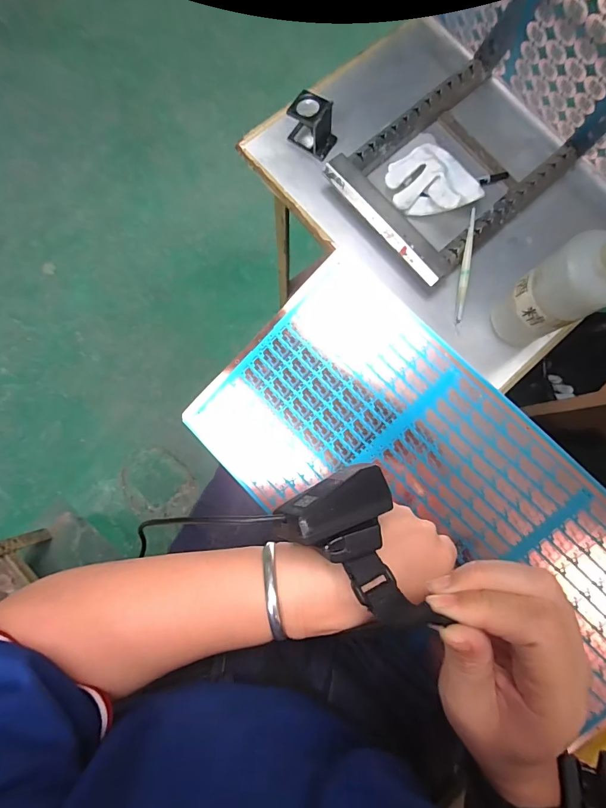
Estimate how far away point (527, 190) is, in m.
0.48
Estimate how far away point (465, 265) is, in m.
0.47
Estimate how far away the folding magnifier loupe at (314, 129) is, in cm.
49.1
